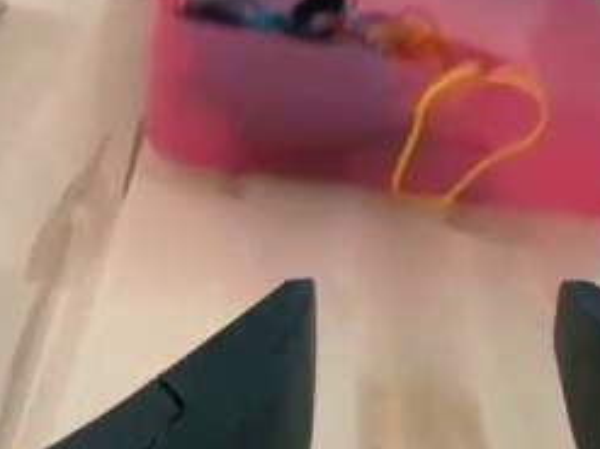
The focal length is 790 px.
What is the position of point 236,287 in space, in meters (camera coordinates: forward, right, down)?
(0.249, -0.019, 0.019)

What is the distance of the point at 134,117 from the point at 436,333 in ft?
0.441

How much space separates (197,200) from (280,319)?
0.183 meters

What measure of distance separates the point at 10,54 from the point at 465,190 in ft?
0.602

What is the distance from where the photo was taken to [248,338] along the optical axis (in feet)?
0.284

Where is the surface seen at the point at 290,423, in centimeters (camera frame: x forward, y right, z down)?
(8.6, -0.1, 2.1)

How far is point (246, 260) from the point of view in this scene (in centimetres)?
25.7

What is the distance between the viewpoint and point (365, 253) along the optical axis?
27.5 centimetres

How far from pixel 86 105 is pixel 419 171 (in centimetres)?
12.8

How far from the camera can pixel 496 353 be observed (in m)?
0.256

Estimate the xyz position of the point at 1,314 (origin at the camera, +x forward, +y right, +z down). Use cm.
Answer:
(22.1, -8.0, 2.4)

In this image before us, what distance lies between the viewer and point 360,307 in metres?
0.256

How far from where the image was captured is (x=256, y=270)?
0.256m

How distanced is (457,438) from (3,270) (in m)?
0.138

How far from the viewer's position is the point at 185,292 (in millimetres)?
242

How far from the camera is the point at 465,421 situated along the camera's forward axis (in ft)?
0.765

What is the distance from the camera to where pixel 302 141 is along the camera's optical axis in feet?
0.957
